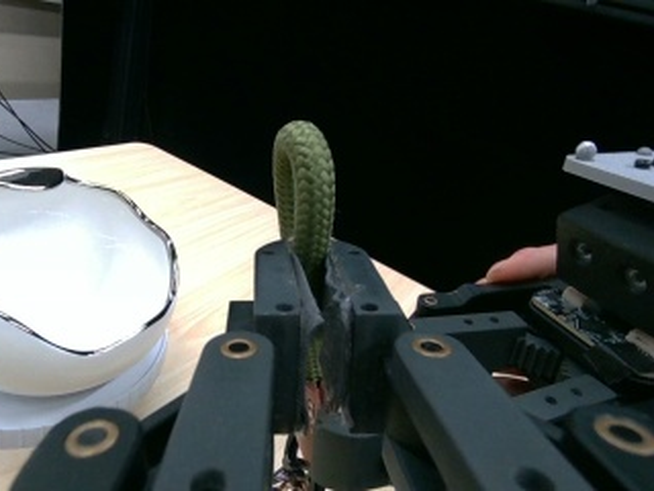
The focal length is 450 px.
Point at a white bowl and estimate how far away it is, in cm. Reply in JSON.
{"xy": [48, 273], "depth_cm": 29.2}
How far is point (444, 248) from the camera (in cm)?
97.3
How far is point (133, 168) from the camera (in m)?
0.580
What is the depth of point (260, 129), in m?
1.155
